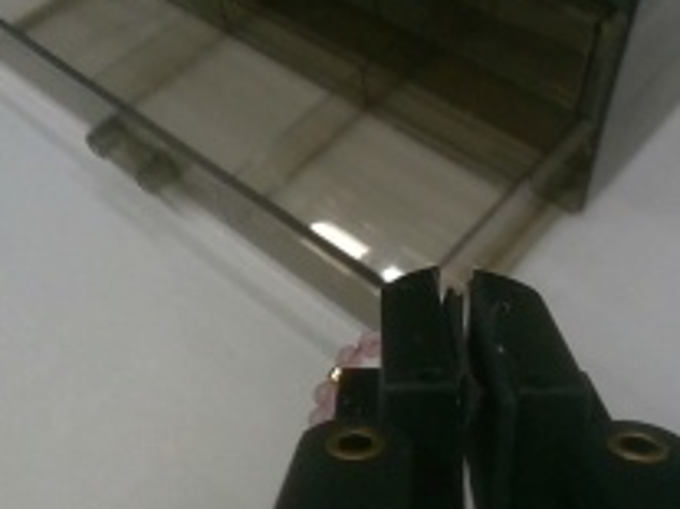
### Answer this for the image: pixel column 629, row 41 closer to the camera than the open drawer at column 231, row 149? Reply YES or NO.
YES

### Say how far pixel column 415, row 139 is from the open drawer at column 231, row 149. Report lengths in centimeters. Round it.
6

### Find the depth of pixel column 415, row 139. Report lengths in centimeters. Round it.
24

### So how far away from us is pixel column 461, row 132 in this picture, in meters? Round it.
0.23

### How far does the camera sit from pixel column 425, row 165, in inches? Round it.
9

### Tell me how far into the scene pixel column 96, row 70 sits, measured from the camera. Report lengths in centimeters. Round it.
28

